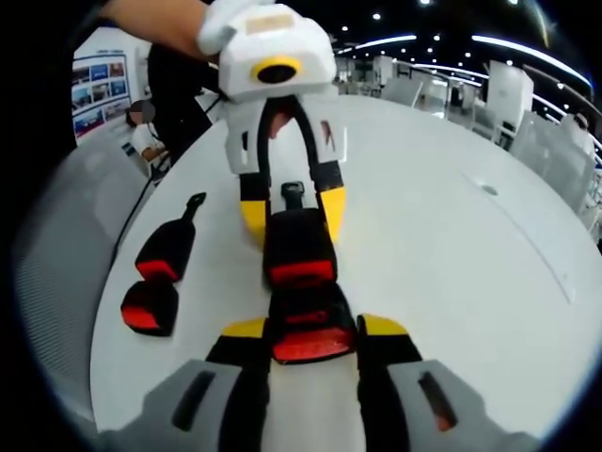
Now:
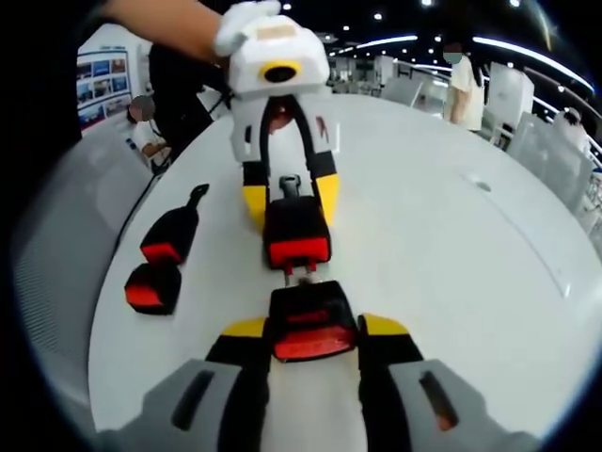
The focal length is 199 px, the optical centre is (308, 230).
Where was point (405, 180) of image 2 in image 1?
[412, 186]
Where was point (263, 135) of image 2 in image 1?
[262, 141]
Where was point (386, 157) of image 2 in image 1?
[390, 161]
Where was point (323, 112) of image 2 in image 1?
[328, 115]
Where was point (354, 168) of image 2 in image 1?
[358, 172]
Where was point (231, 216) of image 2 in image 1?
[230, 228]
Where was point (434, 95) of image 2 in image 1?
[433, 95]
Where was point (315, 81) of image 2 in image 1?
[320, 80]
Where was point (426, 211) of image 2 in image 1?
[435, 220]
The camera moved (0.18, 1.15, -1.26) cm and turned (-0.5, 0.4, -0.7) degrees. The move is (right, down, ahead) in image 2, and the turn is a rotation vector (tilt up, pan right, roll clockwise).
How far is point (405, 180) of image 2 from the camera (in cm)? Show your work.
Same point in image 1: (412, 186)
Lens distortion: too large to triangulate
Depth: about 26.0 cm
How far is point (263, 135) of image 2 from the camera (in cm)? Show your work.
Same point in image 1: (262, 141)
Lens distortion: too large to triangulate
Depth: about 15.7 cm
